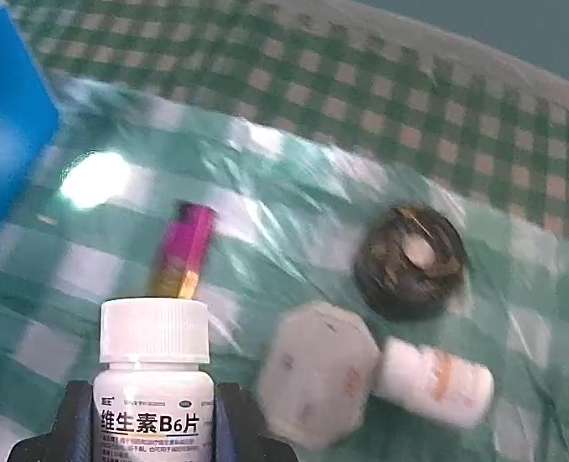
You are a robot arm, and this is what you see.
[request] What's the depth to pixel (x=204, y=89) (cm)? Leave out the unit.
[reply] 73.1
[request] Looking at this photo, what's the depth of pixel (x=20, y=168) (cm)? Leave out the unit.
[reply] 28.1
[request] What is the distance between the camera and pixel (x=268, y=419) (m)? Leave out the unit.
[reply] 0.226
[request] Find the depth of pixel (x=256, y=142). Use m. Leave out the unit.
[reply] 0.313
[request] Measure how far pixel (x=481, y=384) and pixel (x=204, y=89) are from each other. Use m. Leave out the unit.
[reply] 0.611
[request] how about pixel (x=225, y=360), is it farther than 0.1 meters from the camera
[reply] Yes.
